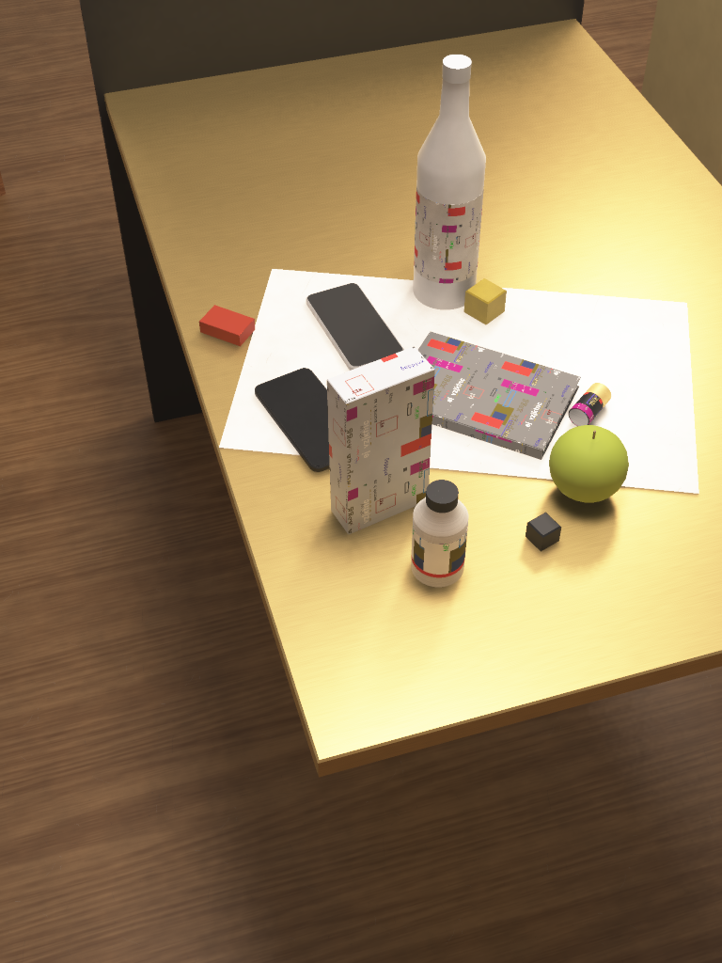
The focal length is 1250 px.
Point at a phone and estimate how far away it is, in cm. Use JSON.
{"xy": [353, 324], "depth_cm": 146.8}
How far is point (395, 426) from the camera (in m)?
1.19
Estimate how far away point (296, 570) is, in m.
1.23
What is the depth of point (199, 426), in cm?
232.9
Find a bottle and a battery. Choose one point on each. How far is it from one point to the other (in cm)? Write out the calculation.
Bottle: pixel (448, 197), depth ≈ 138.1 cm
Battery: pixel (589, 404), depth ≈ 135.1 cm
Gap in the image plane ≈ 27.6 cm
Depth gap = 138.1 - 135.1 = 3.0 cm
Total distance = √(gap in the image plane² + depth gap²) = √(27.6² + 3.0²) = 27.8 cm
